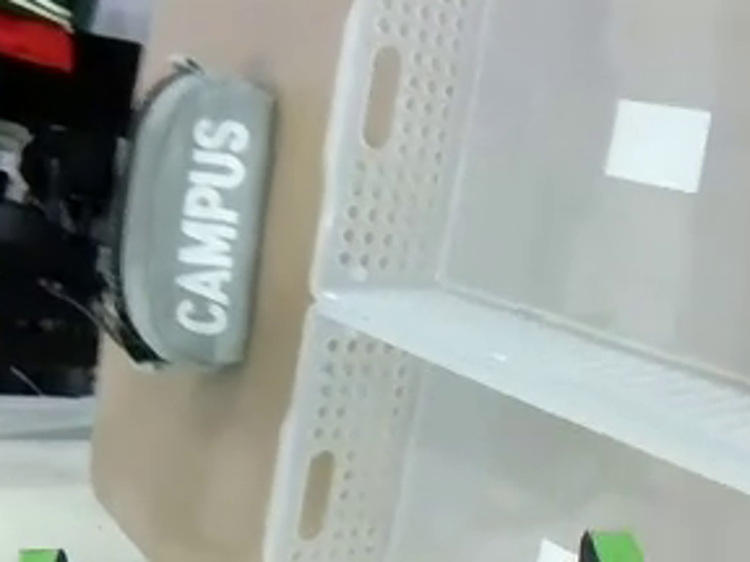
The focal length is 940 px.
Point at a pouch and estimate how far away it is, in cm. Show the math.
Location: (194, 222)
Edges: (169, 363), (203, 68)
Size in the image = √((203 − 169)² + (363 − 68)²) = 297 px
Actual size ≈ 20.4 cm
Depth = focal length × actual size / size in the image = 940 × 20.4 / 297 = 64.6 cm
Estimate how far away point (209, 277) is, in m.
0.655
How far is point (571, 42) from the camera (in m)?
0.436
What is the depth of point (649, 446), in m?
0.309
